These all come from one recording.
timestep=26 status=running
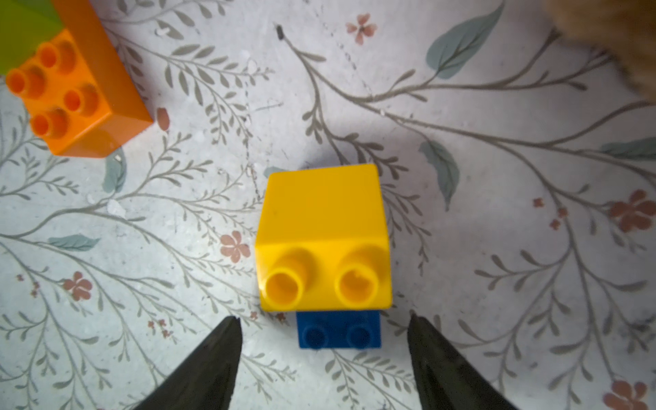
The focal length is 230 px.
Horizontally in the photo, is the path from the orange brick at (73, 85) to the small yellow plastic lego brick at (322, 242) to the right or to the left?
right
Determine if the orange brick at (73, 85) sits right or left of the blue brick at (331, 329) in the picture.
left
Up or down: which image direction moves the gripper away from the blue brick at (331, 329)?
down
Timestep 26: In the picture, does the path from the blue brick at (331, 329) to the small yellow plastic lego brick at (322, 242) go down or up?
up
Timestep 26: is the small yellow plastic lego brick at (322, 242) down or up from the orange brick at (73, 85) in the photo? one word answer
down
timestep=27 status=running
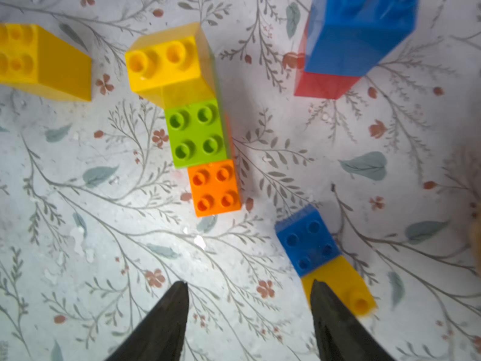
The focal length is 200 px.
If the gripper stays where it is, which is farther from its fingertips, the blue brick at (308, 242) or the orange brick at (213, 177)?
orange brick
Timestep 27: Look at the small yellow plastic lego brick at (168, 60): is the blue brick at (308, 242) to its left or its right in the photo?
right
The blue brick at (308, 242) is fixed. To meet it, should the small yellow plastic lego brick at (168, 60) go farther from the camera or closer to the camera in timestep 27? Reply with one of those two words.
farther
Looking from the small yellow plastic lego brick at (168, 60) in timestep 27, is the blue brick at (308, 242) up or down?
down
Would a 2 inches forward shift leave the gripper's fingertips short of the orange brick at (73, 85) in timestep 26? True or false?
false
